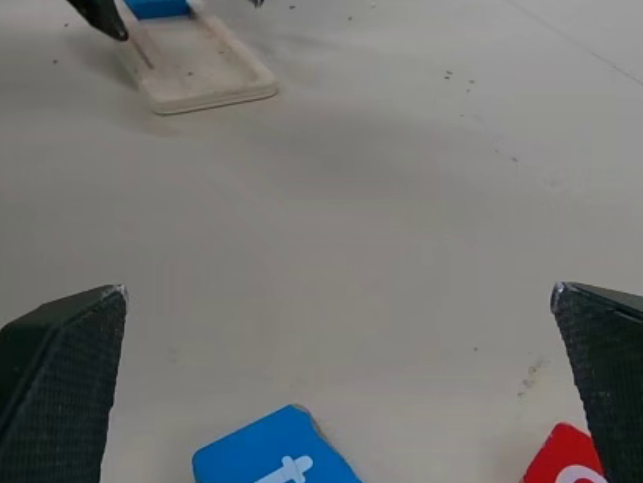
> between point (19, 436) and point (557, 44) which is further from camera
point (557, 44)
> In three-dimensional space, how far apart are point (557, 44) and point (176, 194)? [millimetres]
264
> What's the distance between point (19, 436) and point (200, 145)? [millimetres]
206
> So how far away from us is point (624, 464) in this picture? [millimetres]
85
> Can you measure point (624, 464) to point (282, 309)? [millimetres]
117
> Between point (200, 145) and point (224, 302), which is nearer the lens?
point (224, 302)
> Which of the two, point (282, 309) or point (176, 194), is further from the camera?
point (176, 194)
